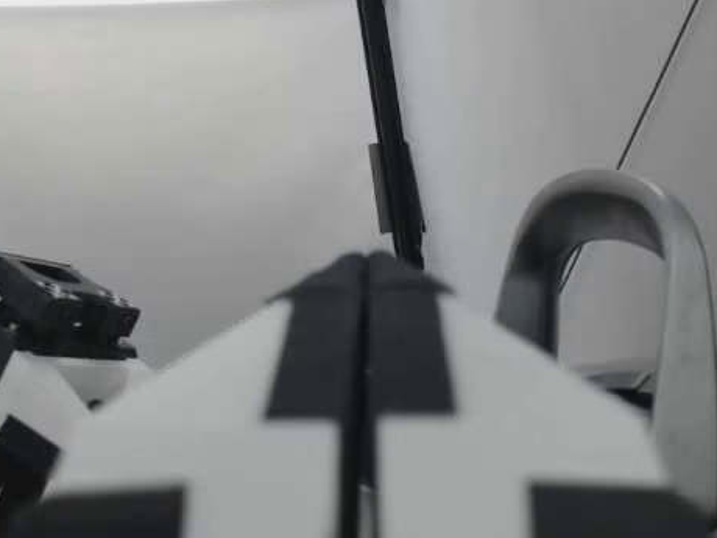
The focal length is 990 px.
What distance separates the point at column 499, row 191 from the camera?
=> 77.0 cm.
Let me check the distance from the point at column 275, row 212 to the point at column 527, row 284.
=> Straight line: 67.7 cm.
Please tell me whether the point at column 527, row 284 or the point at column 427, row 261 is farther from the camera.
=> My answer is the point at column 427, row 261.
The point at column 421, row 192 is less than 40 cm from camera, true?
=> no
